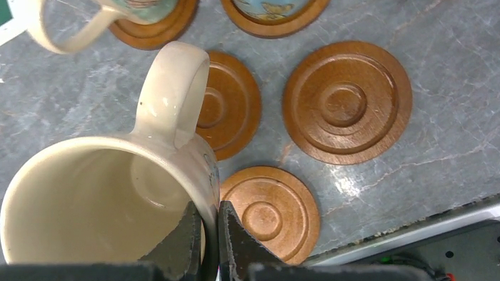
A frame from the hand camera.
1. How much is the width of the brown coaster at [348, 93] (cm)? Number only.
10.9
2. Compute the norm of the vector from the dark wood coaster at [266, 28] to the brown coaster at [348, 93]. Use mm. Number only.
96
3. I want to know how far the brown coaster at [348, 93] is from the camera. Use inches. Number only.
10.9
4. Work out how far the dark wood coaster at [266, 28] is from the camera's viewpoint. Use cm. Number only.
28.5
